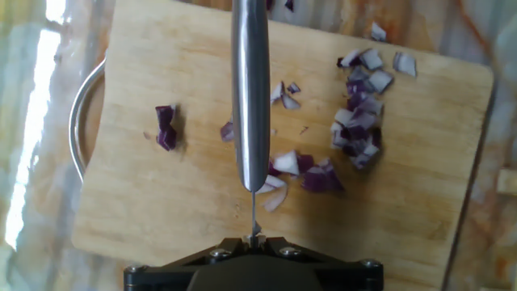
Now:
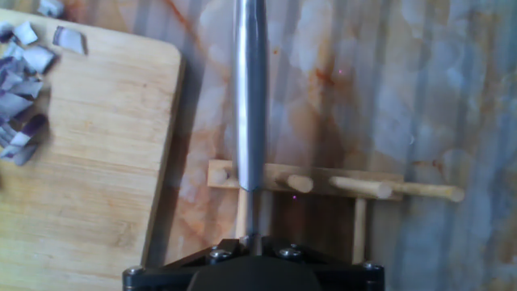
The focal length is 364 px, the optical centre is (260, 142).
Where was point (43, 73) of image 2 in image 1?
[380, 93]
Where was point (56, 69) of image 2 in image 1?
[390, 89]
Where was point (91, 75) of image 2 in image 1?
[418, 95]
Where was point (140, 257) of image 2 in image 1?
[450, 249]
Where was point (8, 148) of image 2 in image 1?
[359, 156]
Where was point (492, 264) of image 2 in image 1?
out of view
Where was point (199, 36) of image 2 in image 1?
[496, 58]
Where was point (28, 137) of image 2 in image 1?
[377, 149]
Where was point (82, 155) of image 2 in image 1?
[408, 163]
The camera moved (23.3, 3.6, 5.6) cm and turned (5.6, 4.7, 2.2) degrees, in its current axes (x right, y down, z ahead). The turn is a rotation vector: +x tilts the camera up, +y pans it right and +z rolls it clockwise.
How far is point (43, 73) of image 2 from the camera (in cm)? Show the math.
Match in image 1: (380, 93)
Lens distortion: small
With the camera's turn undone = (380, 93) rotated by (-5.6, -4.7, -2.2) degrees = (346, 126)
Parallax in x = 346 - 43 = 303 px
Pixels from centre = 346 - 260 = 86 px
Depth = (focal length * move right - pixels from centre * move ahead) / parallax = (364 * 23.3 - 86 * 5.6) / 303 = (8481.2 - 481.6) / 303 = 7999.6 / 303 = 26.4 cm
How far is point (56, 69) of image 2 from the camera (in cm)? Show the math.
Match in image 1: (390, 89)
Lens distortion: small
With the camera's turn undone = (390, 89) rotated by (-5.6, -4.7, -2.2) degrees = (355, 122)
Parallax in x = 355 - 56 = 299 px
Pixels from centre = 355 - 260 = 95 px
Depth = (focal length * move right - pixels from centre * move ahead) / parallax = (364 * 23.3 - 95 * 5.6) / 299 = (8481.2 - 532) / 299 = 7949.2 / 299 = 26.6 cm
